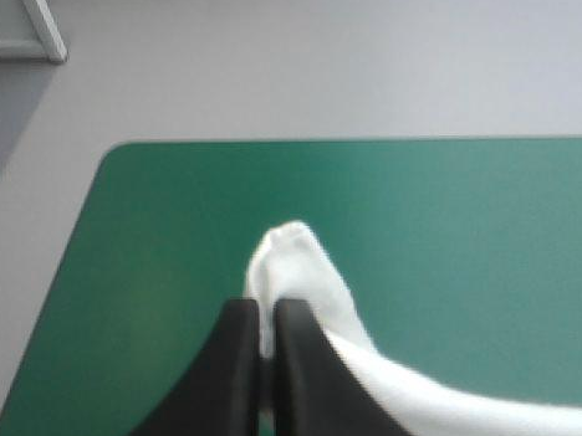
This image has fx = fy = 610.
How much distance separates the camera from point (542, 186)? Give it in feet. No need to be exact. Write numbers in words.
Answer: two feet
Can you tell how far point (204, 70) is from the camera? Give it in feet. No need to be exact. Write numbers in words.
Answer: seven feet
i need the depth for point (34, 296)
Give it in feet. No need to be exact. Write numbers in words.
Answer: five feet
What is the Euclidean distance between point (204, 70) and point (512, 190)? Give it in feet. No need to be exact. Write numbers in words.
Answer: six feet
